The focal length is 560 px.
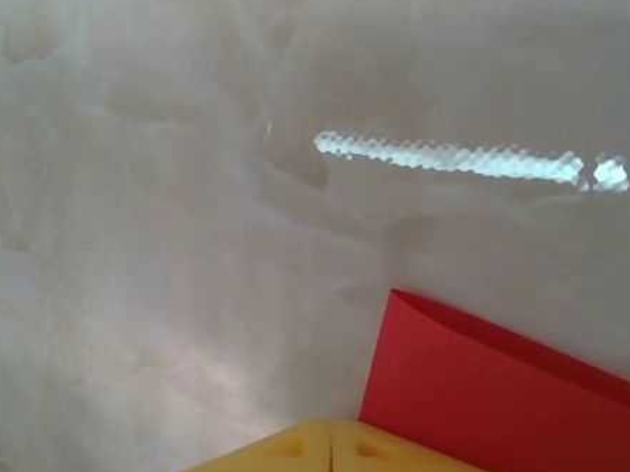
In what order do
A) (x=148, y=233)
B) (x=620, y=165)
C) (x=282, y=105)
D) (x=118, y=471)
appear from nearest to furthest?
(x=620, y=165)
(x=282, y=105)
(x=148, y=233)
(x=118, y=471)

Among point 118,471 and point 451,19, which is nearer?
point 451,19

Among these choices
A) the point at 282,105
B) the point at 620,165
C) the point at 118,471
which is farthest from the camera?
the point at 118,471

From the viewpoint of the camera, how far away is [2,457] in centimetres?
16.4

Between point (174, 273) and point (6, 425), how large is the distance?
0.091 meters

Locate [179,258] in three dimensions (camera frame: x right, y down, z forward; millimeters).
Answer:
(-25, 4, 105)

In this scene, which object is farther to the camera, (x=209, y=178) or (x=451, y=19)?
(x=209, y=178)

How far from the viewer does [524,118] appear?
0.221 feet

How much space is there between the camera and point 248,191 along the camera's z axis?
9.3 centimetres

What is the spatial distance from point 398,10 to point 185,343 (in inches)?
2.83

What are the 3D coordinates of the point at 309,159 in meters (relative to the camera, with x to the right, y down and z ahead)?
(-0.001, -0.012, 0.085)

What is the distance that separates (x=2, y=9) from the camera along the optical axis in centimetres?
12.1

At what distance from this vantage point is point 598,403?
2.64 inches

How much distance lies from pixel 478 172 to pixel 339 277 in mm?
27

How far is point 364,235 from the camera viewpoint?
0.272ft

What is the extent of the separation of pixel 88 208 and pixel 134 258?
1.6 cm

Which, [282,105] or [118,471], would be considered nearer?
[282,105]

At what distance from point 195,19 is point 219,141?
0.066 feet

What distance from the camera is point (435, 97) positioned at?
7.3 cm

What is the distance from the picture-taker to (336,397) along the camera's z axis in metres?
0.092

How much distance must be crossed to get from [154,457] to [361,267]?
0.072 meters

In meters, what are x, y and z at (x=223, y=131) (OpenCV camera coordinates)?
(-0.015, -0.017, 0.094)

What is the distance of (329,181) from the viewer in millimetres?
84
